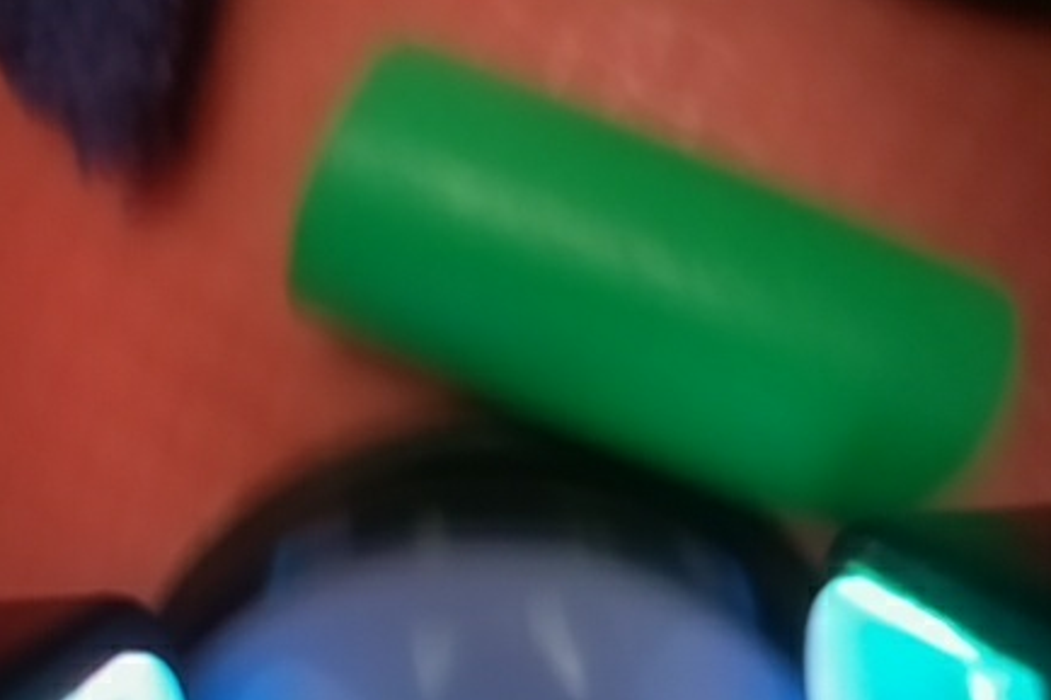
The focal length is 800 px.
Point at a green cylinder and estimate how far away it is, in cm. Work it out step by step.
Position in the image: (650, 318)
Endpoints: (315, 164), (986, 436)
Size in the image = √((986 − 315)² + (436 − 164)²) = 724 px
True size ≈ 6.4 cm
Depth = focal length × true size / size in the image = 800 × 6.4 / 724 = 7.1 cm
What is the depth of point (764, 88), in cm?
9.6
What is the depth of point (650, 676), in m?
0.07
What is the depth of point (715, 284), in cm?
7.0
